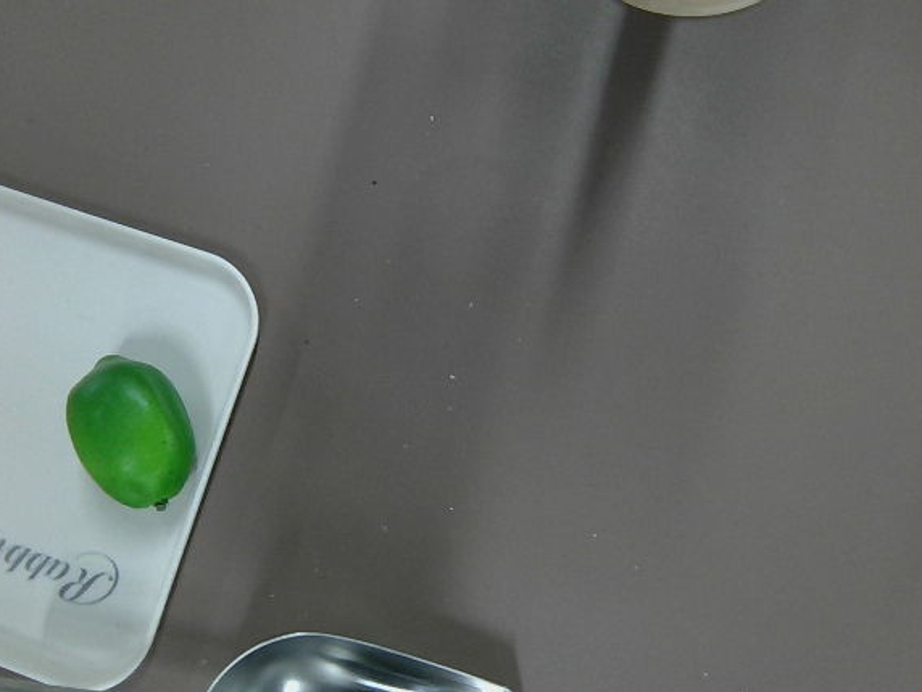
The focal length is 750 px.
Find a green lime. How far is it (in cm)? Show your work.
Position in the image: (131, 434)
Edges: (80, 379), (184, 482)
Size in pixels = √((184 − 80)² + (482 − 379)²) = 146 px
Actual size ≈ 6.5 cm
Depth = focal length × actual size / size in pixels = 750 × 6.5 / 146 = 33.4 cm
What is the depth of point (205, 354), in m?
0.369
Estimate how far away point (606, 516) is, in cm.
35.7
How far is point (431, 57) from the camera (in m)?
0.375
